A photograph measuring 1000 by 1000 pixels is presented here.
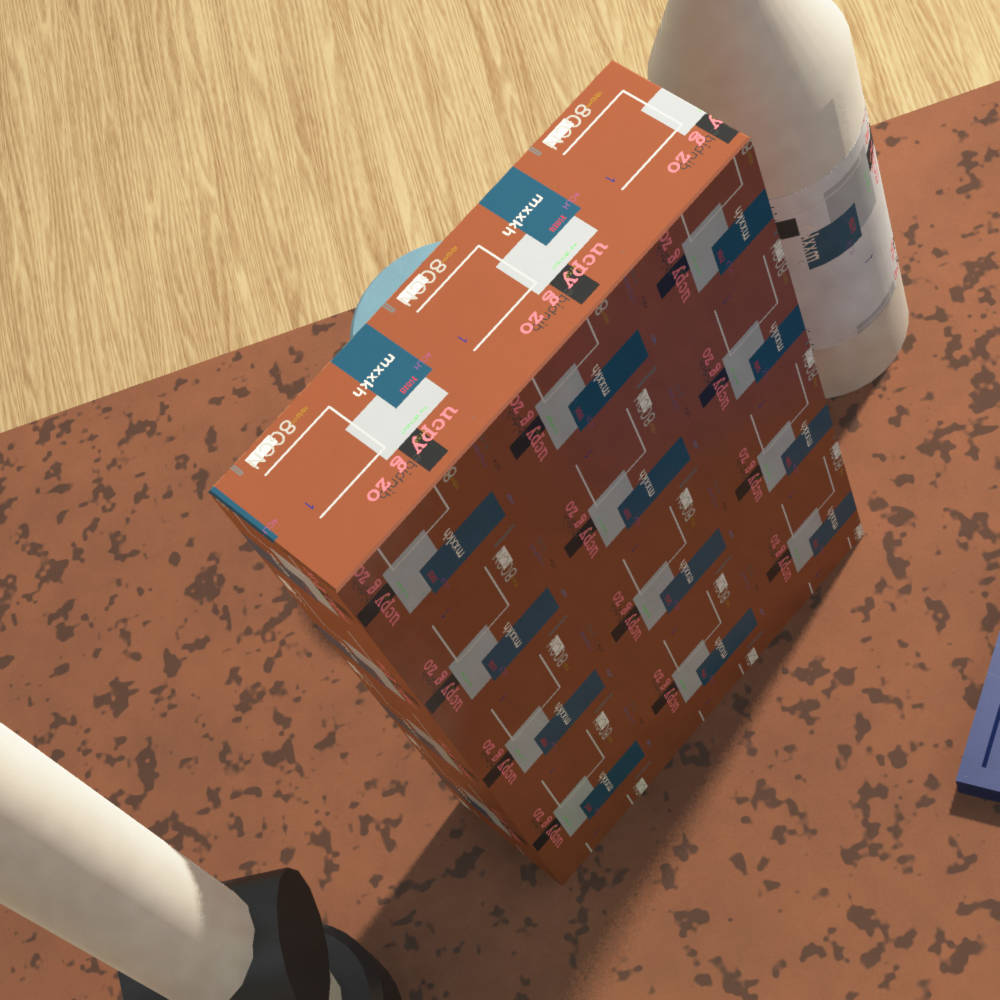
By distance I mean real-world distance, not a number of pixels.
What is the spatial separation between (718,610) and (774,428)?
8.5 centimetres

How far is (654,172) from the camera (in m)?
0.70

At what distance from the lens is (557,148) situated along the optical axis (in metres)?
0.72

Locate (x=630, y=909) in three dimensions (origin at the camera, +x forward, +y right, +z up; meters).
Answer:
(0.886, 0.051, -0.161)

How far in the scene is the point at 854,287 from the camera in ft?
2.97

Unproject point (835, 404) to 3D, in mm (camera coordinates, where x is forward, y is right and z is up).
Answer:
(966, 144, 41)

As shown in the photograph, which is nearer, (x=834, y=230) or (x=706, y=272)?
(x=706, y=272)

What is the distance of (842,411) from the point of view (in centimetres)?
96.3

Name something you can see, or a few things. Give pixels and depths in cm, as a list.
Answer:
- box (565,470): 72.3 cm

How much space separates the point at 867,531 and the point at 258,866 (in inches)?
11.36

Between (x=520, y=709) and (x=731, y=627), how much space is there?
0.13 metres

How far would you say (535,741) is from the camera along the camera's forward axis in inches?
31.92

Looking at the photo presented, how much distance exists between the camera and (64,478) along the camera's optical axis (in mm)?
1057

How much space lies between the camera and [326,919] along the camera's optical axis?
36.15 inches

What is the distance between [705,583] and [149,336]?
3.671ft

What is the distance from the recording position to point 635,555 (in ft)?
2.60

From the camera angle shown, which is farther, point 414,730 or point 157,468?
point 157,468

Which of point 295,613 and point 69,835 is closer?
point 69,835
